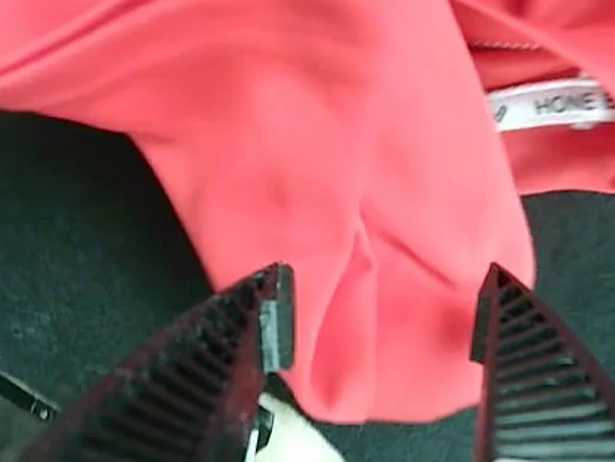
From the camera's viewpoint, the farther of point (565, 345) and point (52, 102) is point (52, 102).
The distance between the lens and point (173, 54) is 0.14 meters.
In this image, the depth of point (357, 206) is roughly 0.15 meters.
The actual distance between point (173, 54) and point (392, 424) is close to 0.14 meters.
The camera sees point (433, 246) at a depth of 0.15 meters.
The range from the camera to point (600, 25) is 0.15 meters.
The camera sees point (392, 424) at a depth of 0.22 meters.
